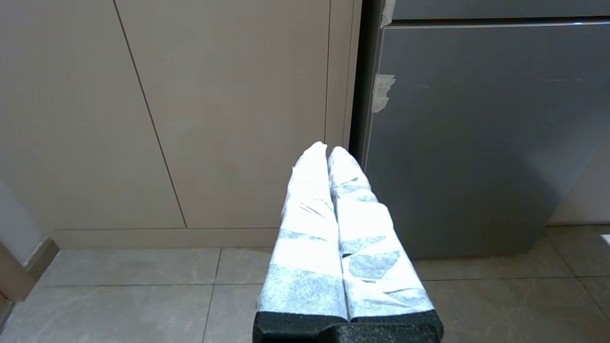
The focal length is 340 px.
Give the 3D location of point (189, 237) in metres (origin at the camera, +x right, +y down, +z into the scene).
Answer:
(-0.406, 0.233, 1.196)

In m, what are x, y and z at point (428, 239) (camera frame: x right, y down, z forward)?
(0.399, 0.222, 1.120)

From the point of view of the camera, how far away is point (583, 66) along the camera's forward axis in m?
0.757

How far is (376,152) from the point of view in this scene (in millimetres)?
883

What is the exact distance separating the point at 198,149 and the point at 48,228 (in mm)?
656

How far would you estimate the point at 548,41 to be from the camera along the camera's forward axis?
719 millimetres

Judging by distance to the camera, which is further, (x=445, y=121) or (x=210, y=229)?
(x=210, y=229)

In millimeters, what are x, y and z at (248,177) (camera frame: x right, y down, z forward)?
(-169, 17, 1029)

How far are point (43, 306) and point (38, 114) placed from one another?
2.029 ft

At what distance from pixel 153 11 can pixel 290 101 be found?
1.181 ft

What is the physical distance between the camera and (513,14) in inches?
26.87

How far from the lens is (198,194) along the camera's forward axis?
106.8 centimetres

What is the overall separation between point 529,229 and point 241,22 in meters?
1.060

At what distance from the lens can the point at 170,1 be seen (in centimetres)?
71.5

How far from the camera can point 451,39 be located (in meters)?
0.708

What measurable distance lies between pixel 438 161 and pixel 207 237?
793 mm

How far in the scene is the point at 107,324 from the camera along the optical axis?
39.80 inches

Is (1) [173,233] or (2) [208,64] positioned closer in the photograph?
(2) [208,64]

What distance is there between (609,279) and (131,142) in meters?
1.555

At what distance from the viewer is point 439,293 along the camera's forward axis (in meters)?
1.109
